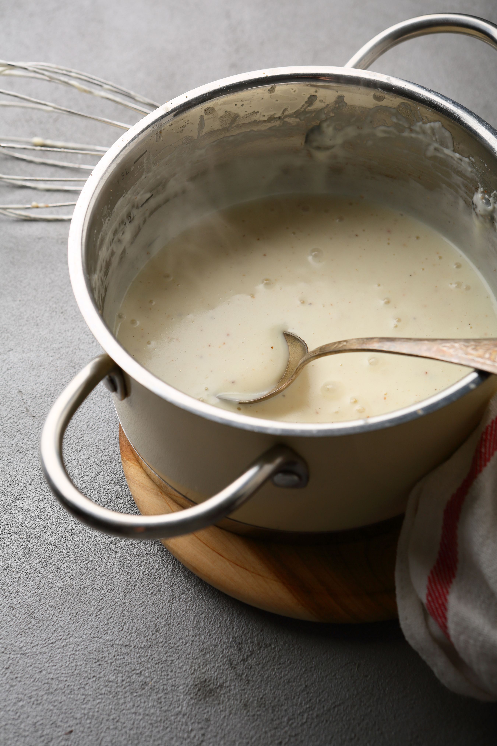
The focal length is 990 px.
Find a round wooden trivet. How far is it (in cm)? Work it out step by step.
Position in the image: (282, 564)
Edges: (135, 501), (394, 602)
Size in pixels = sqrt((394 - 135)^2 + (602 - 501)^2) = 278 px
Physical size: about 12.6 cm
Distance = focal length * physical size / size in pixels = 990 * 12.6 / 278 = 44.9 cm
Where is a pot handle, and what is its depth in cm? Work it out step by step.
Position in the image: (165, 522)
Edges: (40, 444), (302, 486)
Size in pixels = sqrt((302 - 40)^2 + (486 - 444)^2) = 265 px
Physical size: about 9.8 cm
Distance = focal length * physical size / size in pixels = 990 * 9.8 / 265 = 36.6 cm
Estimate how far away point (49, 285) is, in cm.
58.2
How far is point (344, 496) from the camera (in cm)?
40.4
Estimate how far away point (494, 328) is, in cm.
49.2
